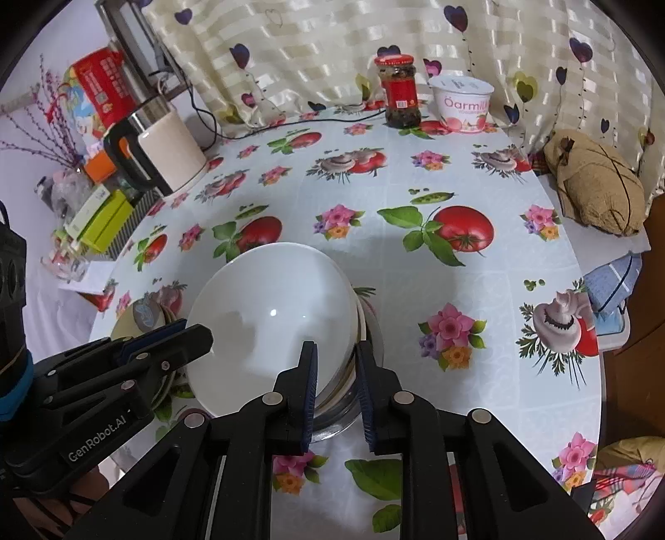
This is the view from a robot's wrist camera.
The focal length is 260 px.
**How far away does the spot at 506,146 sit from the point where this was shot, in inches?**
11.5 in

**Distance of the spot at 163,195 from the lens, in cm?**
46.1 cm

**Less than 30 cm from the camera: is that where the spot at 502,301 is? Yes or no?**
yes

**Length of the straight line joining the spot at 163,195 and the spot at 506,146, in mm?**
677 mm

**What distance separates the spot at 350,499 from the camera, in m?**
0.140 m

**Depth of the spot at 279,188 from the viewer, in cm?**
35.8 cm

